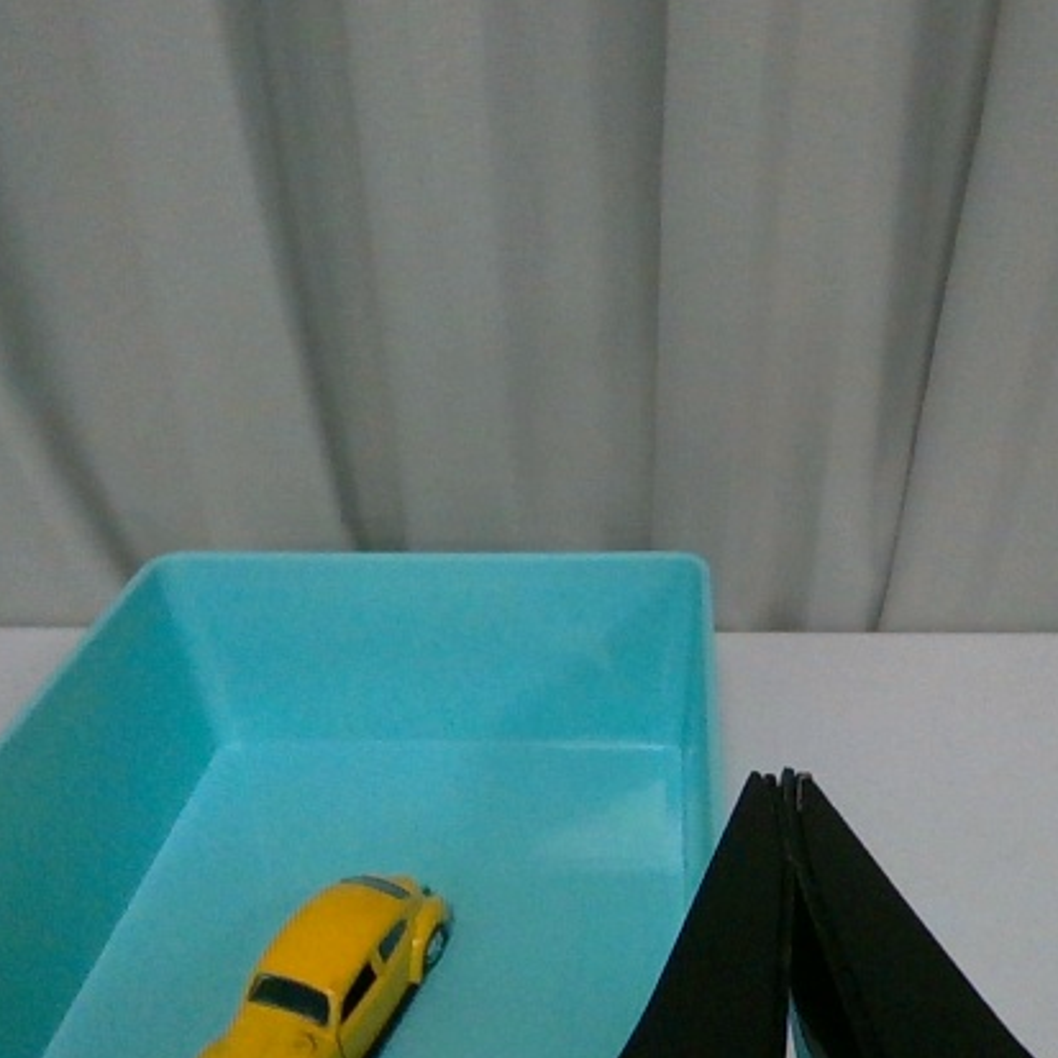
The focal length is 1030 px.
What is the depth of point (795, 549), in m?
0.54
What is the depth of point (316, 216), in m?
0.45
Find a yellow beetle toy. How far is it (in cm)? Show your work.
Position in the image: (318, 1051)
Edge pixels: (252, 975), (373, 1052)
Size in pixels = sqrt((373 - 252)^2 + (1052 - 975)^2) = 143 px
Physical size: about 4.7 cm
Distance = focal length * physical size / size in pixels = 1030 * 4.7 / 143 = 33.9 cm
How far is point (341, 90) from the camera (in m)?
0.42
